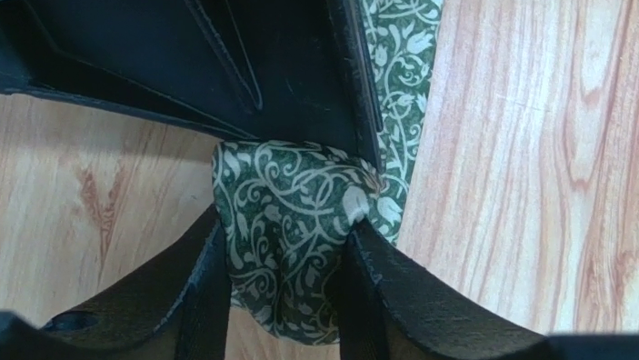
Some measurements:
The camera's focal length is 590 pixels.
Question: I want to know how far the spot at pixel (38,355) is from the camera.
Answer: About 37 mm from the camera.

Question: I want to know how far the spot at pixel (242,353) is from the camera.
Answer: About 161 mm from the camera.

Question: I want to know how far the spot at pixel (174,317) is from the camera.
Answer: About 78 mm from the camera.

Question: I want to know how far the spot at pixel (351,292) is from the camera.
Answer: About 95 mm from the camera.

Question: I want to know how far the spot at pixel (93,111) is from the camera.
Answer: About 155 mm from the camera.

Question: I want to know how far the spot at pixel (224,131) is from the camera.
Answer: About 128 mm from the camera.

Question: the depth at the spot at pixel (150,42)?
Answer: The camera is 108 mm from the spot at pixel (150,42).

